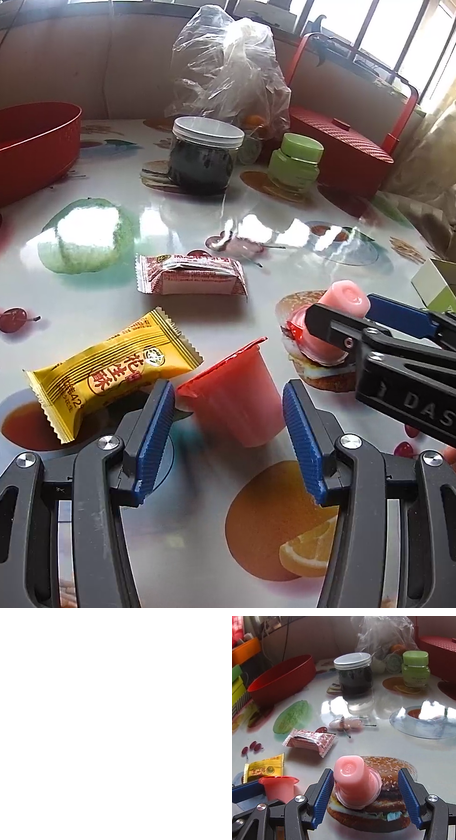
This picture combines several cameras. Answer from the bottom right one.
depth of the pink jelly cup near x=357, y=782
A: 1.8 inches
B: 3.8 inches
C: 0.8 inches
B
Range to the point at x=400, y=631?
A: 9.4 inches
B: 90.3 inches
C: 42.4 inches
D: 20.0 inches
A
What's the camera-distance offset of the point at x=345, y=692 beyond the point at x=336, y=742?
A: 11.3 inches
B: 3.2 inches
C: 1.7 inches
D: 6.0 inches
B
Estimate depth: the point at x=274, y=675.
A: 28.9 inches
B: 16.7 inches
B
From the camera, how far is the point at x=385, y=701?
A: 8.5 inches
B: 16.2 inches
A
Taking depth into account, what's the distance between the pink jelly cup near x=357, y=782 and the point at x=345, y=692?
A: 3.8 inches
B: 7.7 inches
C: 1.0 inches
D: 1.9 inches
B
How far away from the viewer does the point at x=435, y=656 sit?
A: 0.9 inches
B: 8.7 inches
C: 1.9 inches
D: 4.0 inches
B
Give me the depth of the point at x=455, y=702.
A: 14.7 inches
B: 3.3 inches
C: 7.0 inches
C
